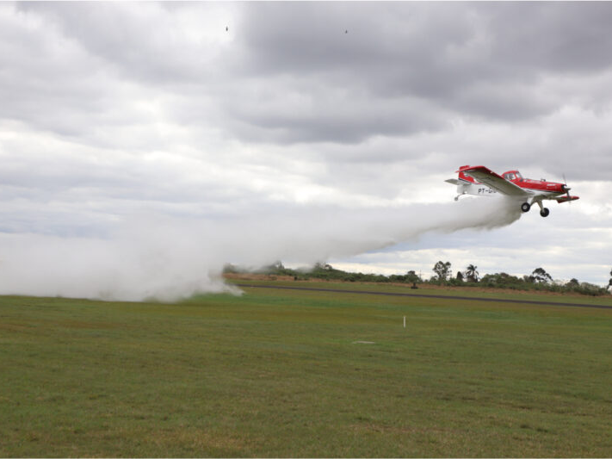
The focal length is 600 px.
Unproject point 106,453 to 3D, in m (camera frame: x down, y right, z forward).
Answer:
(4.75, -4.24, 12.76)

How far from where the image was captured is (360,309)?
220 feet

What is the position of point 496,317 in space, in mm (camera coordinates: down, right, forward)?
(9079, 19652, 62169)

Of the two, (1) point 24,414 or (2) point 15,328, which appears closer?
(1) point 24,414

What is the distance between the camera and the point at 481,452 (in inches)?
551

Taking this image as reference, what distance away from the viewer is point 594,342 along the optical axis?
38.4m

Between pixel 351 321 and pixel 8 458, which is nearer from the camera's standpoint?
pixel 8 458

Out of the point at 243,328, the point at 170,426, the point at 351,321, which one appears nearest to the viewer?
the point at 170,426

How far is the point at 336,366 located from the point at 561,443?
38.5 ft

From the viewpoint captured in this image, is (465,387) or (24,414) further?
(465,387)

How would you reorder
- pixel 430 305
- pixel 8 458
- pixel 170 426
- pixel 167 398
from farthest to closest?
pixel 430 305
pixel 167 398
pixel 170 426
pixel 8 458

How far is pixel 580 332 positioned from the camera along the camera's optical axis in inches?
1813

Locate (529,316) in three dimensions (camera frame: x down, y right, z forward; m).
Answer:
(9.19, 23.64, 63.58)

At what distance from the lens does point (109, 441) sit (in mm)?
13605

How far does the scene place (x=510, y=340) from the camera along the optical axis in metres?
38.1

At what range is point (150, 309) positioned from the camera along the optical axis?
5365 cm

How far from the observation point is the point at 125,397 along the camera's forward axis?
17964 mm

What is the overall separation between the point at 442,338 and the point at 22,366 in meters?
24.7

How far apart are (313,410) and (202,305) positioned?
47.0 metres

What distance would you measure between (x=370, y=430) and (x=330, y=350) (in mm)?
14895

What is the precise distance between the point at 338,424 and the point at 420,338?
22696 mm

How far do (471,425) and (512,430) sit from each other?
3.52 feet

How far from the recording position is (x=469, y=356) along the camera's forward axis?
29.8m
